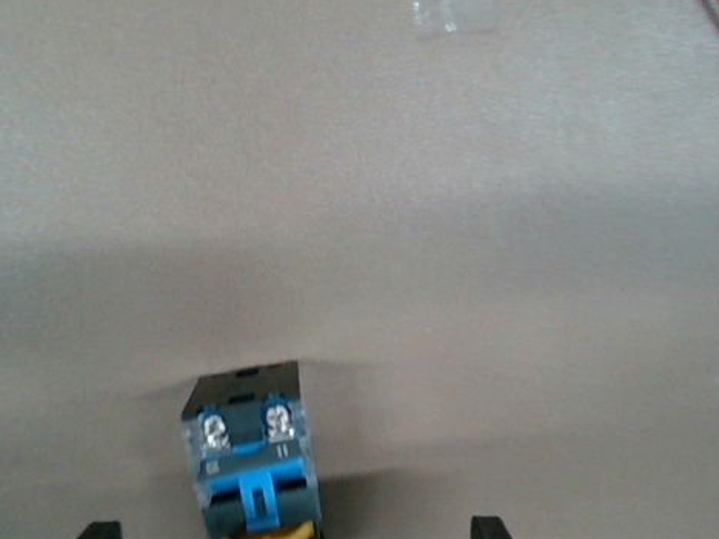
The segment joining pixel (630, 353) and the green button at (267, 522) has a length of 12.1 centimetres.
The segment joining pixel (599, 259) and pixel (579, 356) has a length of 3.0 centimetres.
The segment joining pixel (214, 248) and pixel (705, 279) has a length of 14.9 centimetres.
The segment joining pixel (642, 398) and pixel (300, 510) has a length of 11.4 centimetres.
